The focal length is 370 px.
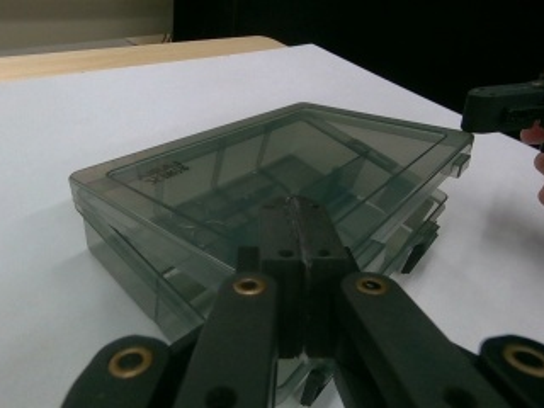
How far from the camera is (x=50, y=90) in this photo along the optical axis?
12.12 inches

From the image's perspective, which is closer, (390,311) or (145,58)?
(390,311)

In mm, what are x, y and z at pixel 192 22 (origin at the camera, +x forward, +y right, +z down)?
(1318, -288, -656)

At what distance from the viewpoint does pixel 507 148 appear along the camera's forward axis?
1.548 feet

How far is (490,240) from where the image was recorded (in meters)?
0.306

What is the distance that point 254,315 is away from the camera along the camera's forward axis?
62 mm

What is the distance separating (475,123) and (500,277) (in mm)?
120

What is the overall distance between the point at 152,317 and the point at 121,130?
17.7 centimetres

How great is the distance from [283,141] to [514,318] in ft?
0.645

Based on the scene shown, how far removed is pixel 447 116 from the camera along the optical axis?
0.512m

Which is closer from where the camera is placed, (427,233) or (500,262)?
(427,233)

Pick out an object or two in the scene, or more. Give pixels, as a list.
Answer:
- box (266, 182)

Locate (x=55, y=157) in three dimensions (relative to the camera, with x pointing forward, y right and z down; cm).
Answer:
(24.7, -15.0, -3.2)

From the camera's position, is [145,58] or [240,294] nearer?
[240,294]

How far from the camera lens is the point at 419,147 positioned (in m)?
0.238

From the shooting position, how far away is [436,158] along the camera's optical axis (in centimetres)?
21.0

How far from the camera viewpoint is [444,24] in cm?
87.2

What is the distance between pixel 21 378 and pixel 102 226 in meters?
0.069
